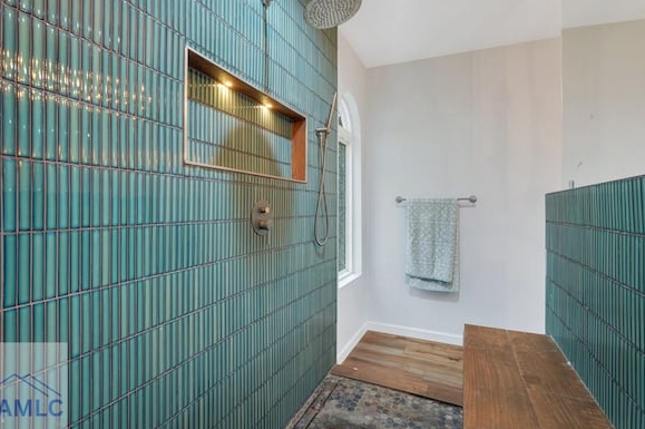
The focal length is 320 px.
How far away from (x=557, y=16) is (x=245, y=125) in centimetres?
246

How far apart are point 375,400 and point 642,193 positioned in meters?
1.89

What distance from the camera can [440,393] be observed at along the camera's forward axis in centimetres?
216

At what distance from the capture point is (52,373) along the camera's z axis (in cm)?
73

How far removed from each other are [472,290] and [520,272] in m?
0.42

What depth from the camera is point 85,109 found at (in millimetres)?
781

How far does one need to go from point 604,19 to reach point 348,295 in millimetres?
2568

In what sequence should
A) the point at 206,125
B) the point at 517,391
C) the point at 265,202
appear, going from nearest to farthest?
the point at 517,391, the point at 206,125, the point at 265,202

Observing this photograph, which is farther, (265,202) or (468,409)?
(265,202)

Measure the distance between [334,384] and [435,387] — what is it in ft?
2.30

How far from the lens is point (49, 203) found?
717 mm

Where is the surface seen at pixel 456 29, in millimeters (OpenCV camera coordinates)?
(1070, -1484, 2484)

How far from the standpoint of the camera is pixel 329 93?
2262 mm

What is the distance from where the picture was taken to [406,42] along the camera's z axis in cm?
271

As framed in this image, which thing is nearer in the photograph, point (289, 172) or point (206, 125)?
point (206, 125)

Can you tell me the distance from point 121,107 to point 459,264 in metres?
2.88

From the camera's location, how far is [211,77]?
4.15ft

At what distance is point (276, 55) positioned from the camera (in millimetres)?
1634

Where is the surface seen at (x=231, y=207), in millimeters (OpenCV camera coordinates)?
(-384, -29, 1324)

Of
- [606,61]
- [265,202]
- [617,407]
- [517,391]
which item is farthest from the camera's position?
[606,61]

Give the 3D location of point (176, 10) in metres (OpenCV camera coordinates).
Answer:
(-0.49, -0.68, 1.03)

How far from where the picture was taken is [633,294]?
763 millimetres

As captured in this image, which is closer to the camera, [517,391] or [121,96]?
[121,96]
